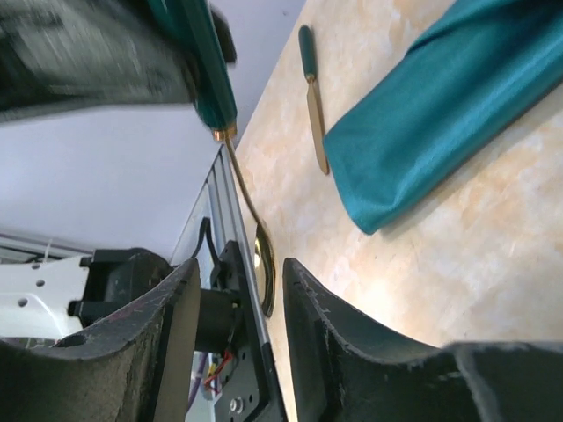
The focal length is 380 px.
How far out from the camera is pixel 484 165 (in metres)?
0.193

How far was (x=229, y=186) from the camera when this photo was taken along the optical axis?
0.530 metres

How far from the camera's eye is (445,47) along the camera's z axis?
206 millimetres

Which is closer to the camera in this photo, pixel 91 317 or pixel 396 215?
pixel 396 215

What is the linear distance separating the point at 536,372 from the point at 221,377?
1.269ft

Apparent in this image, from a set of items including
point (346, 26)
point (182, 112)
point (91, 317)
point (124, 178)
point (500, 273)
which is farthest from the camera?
point (124, 178)

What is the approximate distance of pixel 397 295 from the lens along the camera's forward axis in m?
0.221

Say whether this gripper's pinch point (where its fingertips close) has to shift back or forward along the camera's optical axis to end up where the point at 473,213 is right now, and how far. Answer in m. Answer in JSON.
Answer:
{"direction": "forward", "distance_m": 0.044}

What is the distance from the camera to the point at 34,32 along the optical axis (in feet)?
0.280

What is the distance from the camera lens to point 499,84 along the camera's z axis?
0.177 meters

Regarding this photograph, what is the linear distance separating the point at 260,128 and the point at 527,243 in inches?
14.16

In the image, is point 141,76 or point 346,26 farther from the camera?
point 346,26

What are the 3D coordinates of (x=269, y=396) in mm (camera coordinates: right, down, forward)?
(-10, 152, 310)

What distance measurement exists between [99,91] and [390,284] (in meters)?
0.188

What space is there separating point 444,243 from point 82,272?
0.930 feet

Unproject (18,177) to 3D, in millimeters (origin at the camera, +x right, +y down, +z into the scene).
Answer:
(-411, -53, 559)

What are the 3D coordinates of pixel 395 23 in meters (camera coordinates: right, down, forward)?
(0.083, -0.137, 0.284)

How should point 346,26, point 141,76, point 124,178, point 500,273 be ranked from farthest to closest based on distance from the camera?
point 124,178 > point 346,26 > point 500,273 > point 141,76

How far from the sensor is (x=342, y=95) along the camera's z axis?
0.326 meters

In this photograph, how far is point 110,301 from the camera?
0.306 meters

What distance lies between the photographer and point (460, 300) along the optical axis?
0.187 meters

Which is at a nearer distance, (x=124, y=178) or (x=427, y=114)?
(x=427, y=114)

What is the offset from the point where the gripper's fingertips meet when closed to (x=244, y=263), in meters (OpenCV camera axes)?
(-0.027, 0.037, 0.275)

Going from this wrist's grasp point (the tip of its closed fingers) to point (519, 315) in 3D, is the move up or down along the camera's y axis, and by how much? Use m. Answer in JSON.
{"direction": "down", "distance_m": 0.021}

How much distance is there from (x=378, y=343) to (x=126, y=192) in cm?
61.9

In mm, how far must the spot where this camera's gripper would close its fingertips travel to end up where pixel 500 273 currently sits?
114

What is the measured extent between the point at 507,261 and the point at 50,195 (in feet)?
2.085
